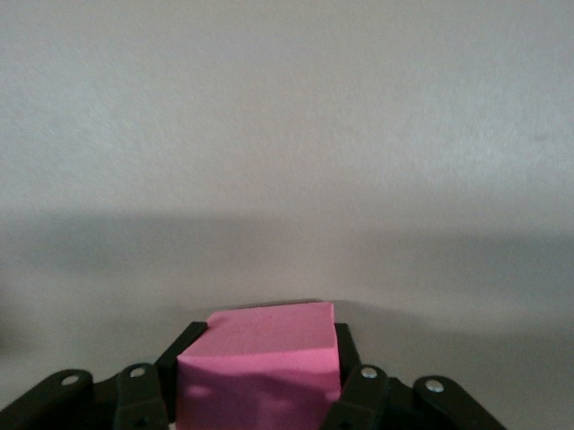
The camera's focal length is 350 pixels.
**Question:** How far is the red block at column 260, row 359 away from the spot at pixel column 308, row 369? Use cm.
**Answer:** 1.6 centimetres.

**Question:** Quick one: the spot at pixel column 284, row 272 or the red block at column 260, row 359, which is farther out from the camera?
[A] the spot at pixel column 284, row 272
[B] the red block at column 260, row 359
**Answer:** [A] the spot at pixel column 284, row 272

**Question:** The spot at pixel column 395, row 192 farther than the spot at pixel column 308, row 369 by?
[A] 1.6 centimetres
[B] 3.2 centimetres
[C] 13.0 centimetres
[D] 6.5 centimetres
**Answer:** [D] 6.5 centimetres

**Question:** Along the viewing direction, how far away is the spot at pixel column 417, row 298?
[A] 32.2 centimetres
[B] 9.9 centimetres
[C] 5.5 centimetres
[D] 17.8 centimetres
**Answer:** [D] 17.8 centimetres

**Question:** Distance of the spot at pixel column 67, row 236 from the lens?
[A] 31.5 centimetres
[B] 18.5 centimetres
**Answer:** [B] 18.5 centimetres

